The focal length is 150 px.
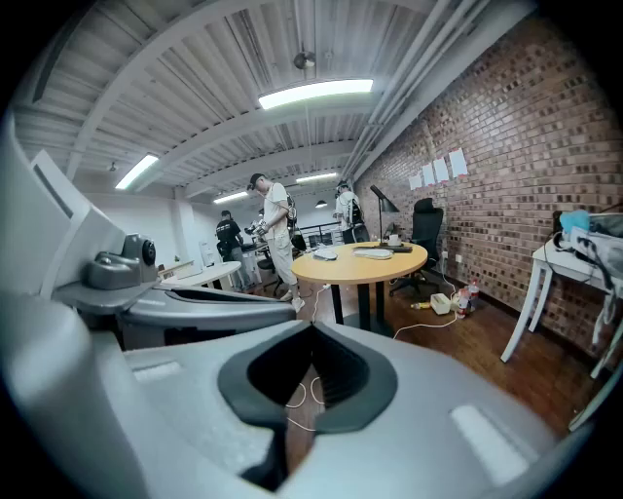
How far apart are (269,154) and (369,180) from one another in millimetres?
2914

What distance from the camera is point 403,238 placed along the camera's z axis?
2.783 m

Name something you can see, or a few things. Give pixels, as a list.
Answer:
- ceiling lamp (314, 94)

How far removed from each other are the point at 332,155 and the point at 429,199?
9.168ft

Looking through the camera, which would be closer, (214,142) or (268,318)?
(268,318)

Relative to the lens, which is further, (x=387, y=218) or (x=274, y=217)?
(x=387, y=218)

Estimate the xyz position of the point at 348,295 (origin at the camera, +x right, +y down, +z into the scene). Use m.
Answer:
(0.517, 0.677, 2.056)

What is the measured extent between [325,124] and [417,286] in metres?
3.355

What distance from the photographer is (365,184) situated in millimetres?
4342

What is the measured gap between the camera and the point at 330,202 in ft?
17.172

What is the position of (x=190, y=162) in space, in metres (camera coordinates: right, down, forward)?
(-2.884, -2.054, 2.577)

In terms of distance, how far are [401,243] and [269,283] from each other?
2.608 metres

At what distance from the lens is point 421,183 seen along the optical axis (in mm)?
1892

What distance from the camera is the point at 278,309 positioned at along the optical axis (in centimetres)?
9.7

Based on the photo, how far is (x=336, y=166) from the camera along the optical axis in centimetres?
496.0

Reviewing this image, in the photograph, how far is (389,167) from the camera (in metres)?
2.723

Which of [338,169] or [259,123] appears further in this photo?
[338,169]

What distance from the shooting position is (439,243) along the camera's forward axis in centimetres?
177.6
